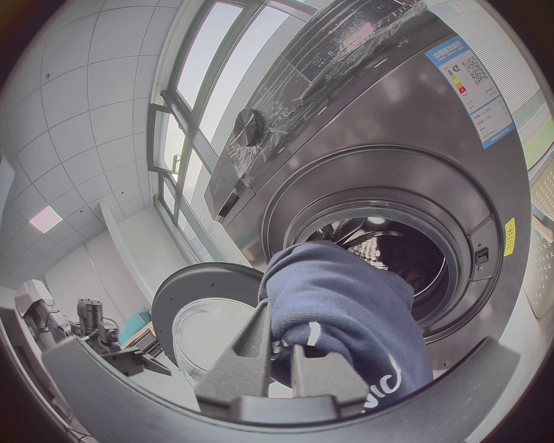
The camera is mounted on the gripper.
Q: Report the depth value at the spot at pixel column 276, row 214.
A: 27.4 centimeters.
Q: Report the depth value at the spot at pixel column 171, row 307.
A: 30.1 centimeters.
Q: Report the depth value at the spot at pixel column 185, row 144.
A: 159.9 centimeters.
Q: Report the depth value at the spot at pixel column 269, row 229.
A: 30.4 centimeters.
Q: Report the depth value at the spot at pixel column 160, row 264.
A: 269.3 centimeters.
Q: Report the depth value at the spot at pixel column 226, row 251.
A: 238.6 centimeters.
